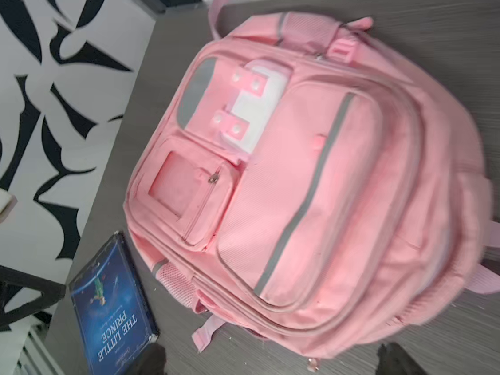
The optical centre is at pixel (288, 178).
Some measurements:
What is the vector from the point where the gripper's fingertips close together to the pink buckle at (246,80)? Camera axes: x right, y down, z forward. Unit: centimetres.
(-3.6, -18.1, 30.1)
